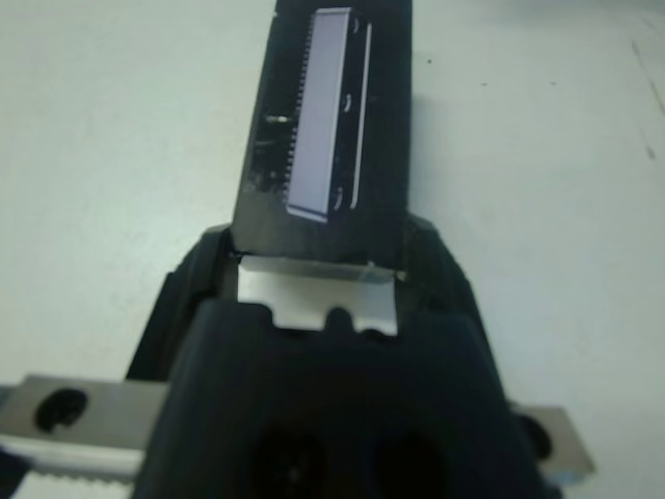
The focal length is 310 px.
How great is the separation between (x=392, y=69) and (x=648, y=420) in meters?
0.159

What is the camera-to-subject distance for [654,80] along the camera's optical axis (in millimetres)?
153

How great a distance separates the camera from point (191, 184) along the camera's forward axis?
0.496 ft

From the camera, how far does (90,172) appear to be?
0.517ft

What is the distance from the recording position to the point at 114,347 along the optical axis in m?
0.129

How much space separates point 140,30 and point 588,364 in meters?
0.289

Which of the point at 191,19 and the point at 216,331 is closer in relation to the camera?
the point at 216,331

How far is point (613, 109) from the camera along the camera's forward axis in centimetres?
14.8

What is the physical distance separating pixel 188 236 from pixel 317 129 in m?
0.080

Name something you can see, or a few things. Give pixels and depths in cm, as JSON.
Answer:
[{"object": "lid", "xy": [327, 124], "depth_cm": 10.2}]

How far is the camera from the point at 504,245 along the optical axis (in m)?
0.131

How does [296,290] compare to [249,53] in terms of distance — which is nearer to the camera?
[296,290]

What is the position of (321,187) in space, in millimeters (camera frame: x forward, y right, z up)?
(97, 2, 20)

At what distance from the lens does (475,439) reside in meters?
0.041

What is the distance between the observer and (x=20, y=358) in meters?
0.129

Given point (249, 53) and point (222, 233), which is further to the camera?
point (249, 53)

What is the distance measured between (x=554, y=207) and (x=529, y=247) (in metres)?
0.024

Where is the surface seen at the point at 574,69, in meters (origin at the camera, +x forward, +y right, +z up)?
(0.158, 0.137, 0.096)
